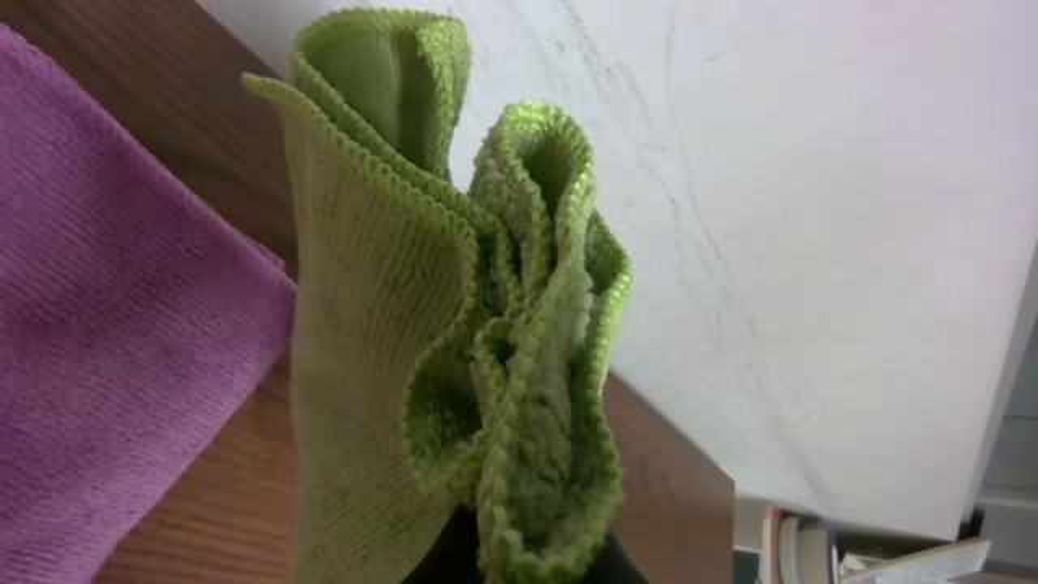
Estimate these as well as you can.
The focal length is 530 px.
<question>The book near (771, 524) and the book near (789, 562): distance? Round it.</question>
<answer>Approximately 0.09 meters</answer>
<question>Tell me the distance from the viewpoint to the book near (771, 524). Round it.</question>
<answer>Approximately 1.26 meters</answer>
